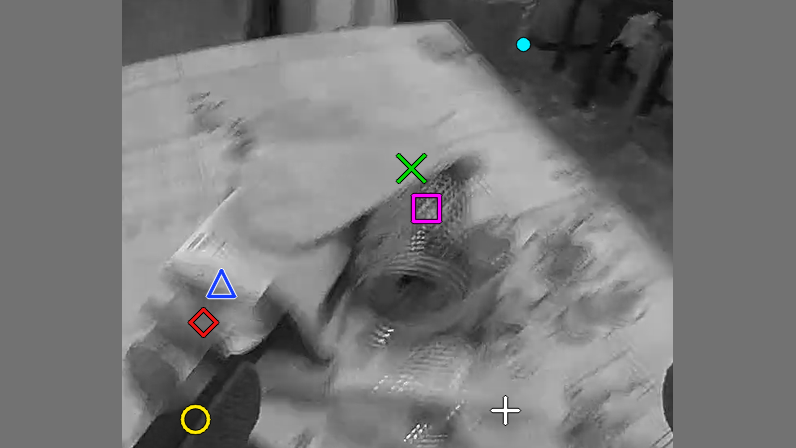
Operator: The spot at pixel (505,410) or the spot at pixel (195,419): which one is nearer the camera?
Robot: the spot at pixel (195,419)
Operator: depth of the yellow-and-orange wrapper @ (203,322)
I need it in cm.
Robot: 24.0 cm
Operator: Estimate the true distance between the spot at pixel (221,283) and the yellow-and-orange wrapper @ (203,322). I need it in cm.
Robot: 2.3 cm
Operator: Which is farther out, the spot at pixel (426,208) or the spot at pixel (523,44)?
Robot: the spot at pixel (523,44)
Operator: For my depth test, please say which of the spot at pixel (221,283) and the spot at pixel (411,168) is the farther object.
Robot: the spot at pixel (411,168)
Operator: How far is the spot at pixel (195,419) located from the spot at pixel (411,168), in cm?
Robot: 21.6 cm
